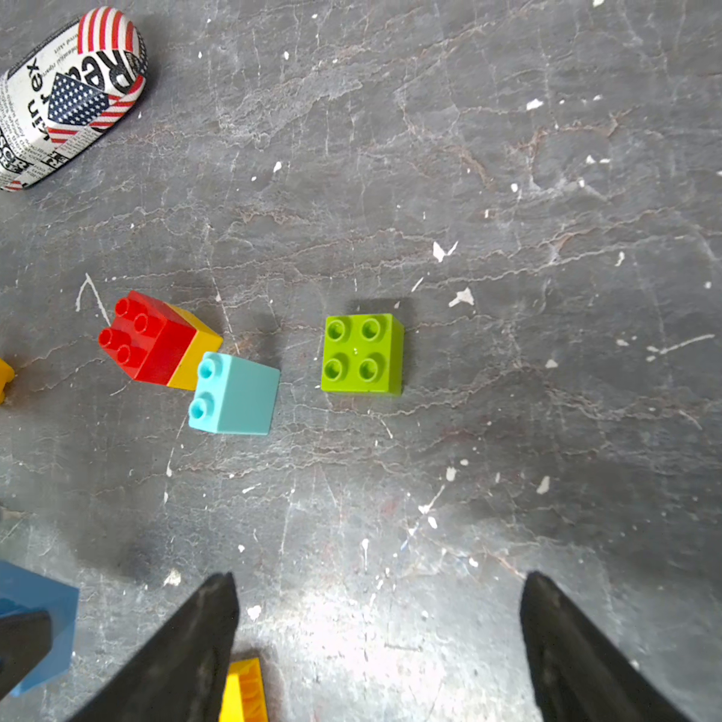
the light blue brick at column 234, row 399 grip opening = 3.7 centimeters.
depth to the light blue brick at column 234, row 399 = 18.0 centimeters.
